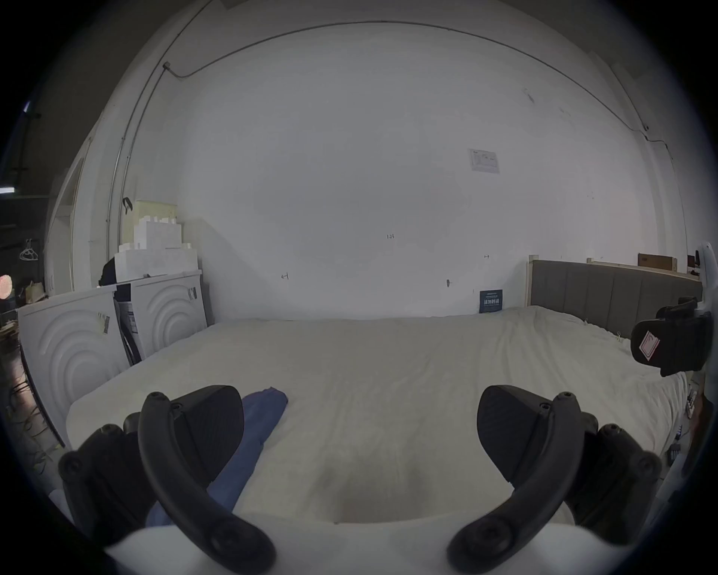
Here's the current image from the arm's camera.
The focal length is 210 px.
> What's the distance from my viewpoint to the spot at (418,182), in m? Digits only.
1.13
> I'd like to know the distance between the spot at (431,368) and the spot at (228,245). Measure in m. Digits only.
1.38
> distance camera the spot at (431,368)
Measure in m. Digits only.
0.59
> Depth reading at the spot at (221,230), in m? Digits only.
1.23
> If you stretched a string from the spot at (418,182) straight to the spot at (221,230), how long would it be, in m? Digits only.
1.32
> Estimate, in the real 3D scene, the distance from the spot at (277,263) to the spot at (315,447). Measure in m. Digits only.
1.11
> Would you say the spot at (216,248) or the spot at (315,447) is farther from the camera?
spot at (216,248)
